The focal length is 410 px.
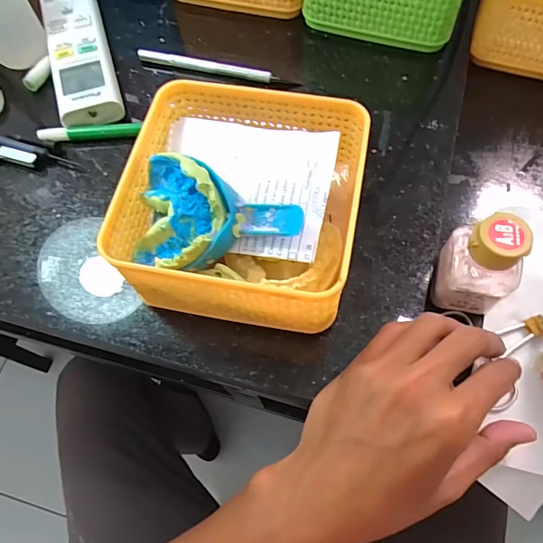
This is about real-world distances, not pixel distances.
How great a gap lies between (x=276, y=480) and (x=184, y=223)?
0.147 meters

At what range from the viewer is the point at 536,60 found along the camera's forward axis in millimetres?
353

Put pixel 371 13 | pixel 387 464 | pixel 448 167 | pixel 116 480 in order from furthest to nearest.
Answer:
pixel 116 480 → pixel 371 13 → pixel 448 167 → pixel 387 464

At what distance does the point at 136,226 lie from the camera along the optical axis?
25.1 centimetres

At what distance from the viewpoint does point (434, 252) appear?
0.273 m

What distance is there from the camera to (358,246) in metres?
0.278

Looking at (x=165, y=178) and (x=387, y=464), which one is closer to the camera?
(x=387, y=464)

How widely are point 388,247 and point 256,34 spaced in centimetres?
23.9

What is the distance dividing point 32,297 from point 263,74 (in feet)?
0.799

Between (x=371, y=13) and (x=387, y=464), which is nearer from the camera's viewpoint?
(x=387, y=464)

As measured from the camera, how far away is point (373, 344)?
230mm

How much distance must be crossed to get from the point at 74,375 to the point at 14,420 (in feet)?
2.778

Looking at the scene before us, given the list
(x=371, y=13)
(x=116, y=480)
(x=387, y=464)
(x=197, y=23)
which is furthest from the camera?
(x=116, y=480)

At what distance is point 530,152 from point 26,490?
1540 mm

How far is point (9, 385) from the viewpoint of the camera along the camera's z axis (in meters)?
1.101

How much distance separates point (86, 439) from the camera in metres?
0.487

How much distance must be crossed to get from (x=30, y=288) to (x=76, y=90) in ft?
0.517

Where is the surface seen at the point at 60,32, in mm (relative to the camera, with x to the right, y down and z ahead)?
(-171, -192, 357)

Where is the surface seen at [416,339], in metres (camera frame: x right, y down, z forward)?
(0.078, 0.037, 0.212)

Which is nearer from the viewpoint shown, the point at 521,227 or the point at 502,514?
the point at 521,227

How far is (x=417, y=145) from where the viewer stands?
0.316m

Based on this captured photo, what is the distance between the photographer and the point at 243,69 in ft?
1.150

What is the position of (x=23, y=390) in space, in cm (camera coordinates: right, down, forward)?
(-70.2, 34.3, 115.4)
